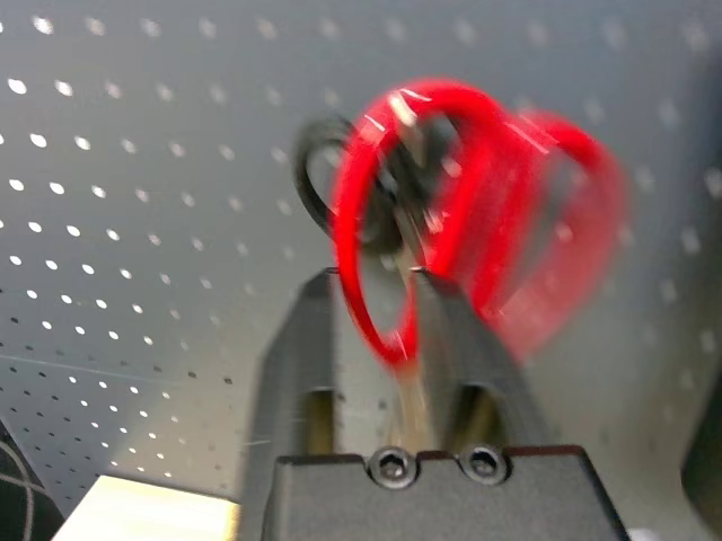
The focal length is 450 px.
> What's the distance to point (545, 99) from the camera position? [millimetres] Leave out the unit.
168
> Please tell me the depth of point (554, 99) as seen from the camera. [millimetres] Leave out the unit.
168
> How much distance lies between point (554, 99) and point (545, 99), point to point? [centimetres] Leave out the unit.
0.3
